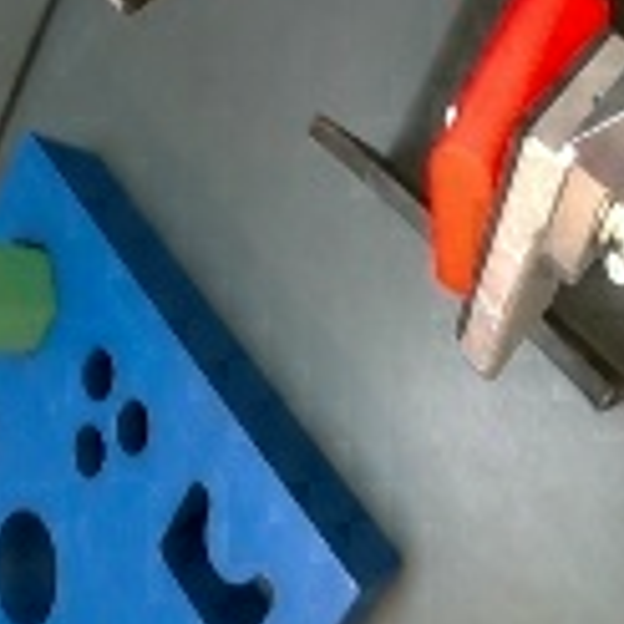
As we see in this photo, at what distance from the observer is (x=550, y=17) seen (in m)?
0.245

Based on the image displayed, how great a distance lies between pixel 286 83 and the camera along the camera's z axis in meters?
0.373

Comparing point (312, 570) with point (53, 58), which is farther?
point (53, 58)

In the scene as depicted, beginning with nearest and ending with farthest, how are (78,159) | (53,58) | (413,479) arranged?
(413,479) → (78,159) → (53,58)

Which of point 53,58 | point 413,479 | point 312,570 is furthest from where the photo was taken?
point 53,58

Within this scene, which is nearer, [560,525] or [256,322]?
[560,525]

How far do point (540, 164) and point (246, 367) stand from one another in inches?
10.48

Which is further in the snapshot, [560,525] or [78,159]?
[78,159]

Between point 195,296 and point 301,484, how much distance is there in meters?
0.097

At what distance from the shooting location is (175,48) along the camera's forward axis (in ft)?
1.317

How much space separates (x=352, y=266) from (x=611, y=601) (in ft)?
0.469

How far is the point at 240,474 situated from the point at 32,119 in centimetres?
22.4

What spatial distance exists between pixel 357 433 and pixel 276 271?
68mm

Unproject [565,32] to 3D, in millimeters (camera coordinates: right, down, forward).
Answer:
(79, -66, 254)

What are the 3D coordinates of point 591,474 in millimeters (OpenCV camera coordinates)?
(105, 46, 310)

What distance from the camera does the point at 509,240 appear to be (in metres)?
0.116

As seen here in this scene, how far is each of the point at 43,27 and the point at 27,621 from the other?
0.801ft

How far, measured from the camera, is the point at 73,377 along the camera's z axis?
0.359 m

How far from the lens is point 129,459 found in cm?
34.4

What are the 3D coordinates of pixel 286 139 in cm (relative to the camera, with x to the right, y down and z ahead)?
(-1.2, -6.1, 37.2)

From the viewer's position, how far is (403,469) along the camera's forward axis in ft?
1.122

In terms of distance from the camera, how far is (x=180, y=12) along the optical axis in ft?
1.315

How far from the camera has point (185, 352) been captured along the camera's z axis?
0.333 meters
